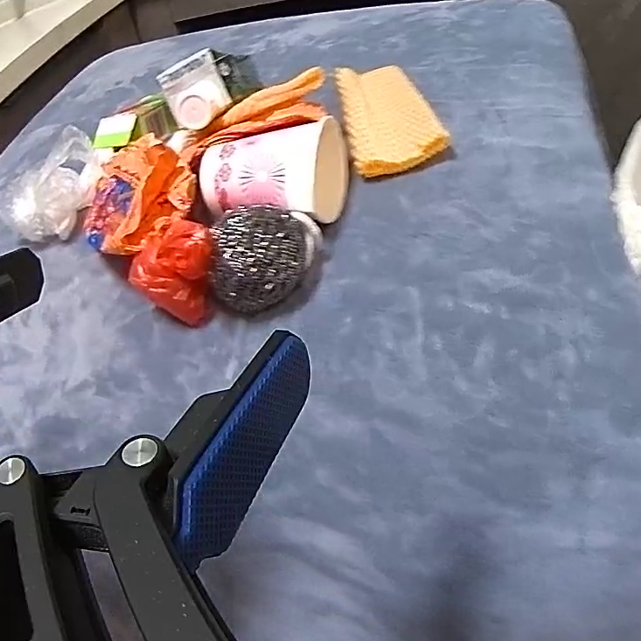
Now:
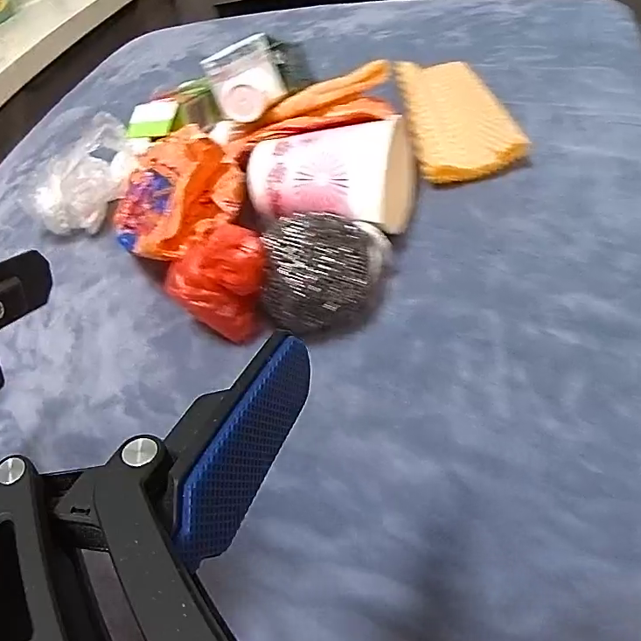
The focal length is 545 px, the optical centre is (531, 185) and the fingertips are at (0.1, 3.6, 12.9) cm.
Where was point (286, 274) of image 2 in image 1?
[231, 259]
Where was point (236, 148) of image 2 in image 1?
[189, 153]
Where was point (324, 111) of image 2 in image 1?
[266, 116]
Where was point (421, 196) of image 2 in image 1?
[353, 189]
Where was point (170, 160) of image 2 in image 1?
[131, 166]
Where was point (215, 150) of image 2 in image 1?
[169, 155]
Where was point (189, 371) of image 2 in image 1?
[151, 353]
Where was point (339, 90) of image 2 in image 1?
[279, 96]
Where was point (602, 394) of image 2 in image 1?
[510, 358]
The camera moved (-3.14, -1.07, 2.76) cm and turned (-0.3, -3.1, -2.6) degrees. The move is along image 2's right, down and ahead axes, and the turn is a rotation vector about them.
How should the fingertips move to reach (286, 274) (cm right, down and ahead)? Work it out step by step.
In image 1: (231, 259)
Lens distortion: large, but it mostly cancels out here
Corrected for the turn = (231, 259) rotated by (0.3, 3.1, 2.6) degrees = (266, 241)
Disparity in y = 241 - 274 = -33 px
Pixels from centre = 241 - 185 = 56 px
Depth = (focal length * move down - pixels from centre * move ahead) / disparity = (545 * (-1.07) - 56 * 2.76) / (-33) = (-583.15 - 154.56) / (-33) = -737.71 / (-33) = 22.4 cm
Right of the camera ≈ -10.9 cm
Down from the camera ≈ 4.0 cm
Offset = (right, down, depth) - fingertips = (-10.9, 4.0, 22.4) - (0.1, 3.6, 12.9) = (-11.0, 0.4, 9.5) cm
Would the fingertips close on that exact spot? no
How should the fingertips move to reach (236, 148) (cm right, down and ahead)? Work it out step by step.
In image 1: (189, 153)
Lens distortion: too large to triangulate
Depth by eye ≈ 29.6 cm
Right of the camera ≈ -17.9 cm
Down from the camera ≈ -2.2 cm
Offset = (right, down, depth) - fingertips = (-17.9, -2.2, 29.6) - (0.1, 3.6, 12.9) = (-18.0, -5.8, 16.7) cm
Would the fingertips close on that exact spot? no
